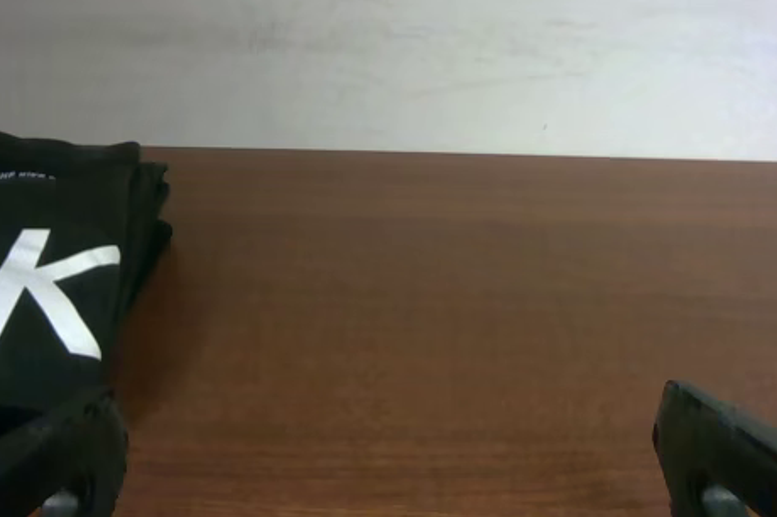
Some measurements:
| fingertip plane to the black cloth at <5, 183> | 9.9 inches |
| lateral move to align with the black cloth at <5, 183> | 9.8 inches to the left |
